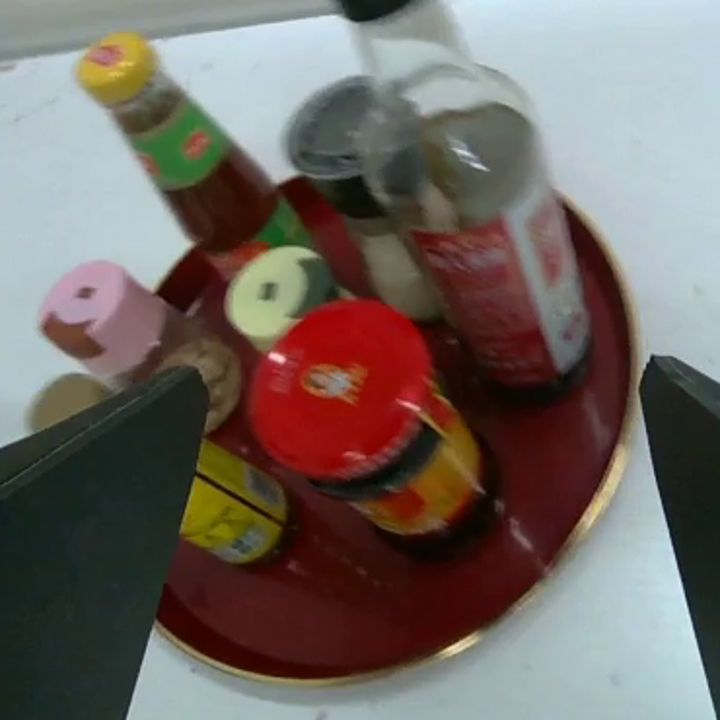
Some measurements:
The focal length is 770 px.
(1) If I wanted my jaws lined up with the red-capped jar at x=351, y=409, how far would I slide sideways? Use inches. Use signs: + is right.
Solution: -1.1
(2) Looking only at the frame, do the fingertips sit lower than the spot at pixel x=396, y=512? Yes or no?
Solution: No.
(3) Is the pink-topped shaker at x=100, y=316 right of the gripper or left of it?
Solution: left
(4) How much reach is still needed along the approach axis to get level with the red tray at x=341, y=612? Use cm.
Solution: 2.9
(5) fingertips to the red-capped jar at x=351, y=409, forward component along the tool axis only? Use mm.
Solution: 50
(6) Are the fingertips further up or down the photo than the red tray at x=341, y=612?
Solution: Up.
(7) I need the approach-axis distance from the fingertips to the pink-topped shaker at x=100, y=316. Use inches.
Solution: 5.3
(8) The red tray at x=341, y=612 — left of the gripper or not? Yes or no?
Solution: Yes.
